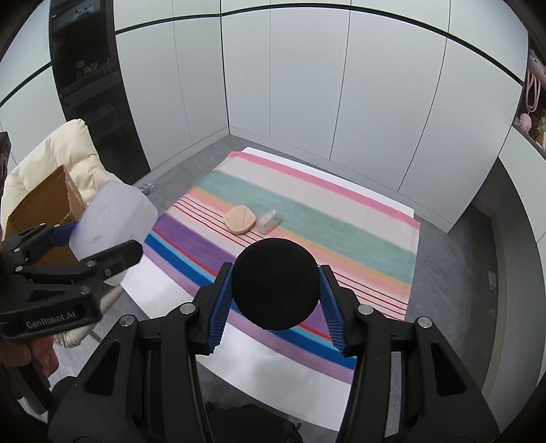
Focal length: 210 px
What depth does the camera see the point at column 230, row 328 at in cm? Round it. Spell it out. thirty centimetres
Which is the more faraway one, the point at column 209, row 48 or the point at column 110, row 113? the point at column 209, row 48
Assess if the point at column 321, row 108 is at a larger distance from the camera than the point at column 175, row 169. no
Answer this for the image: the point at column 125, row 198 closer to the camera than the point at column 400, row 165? yes
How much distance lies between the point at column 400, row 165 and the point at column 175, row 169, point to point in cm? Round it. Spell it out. one hundred forty-three centimetres
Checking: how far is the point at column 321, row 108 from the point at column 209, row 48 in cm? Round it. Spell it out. eighty-eight centimetres
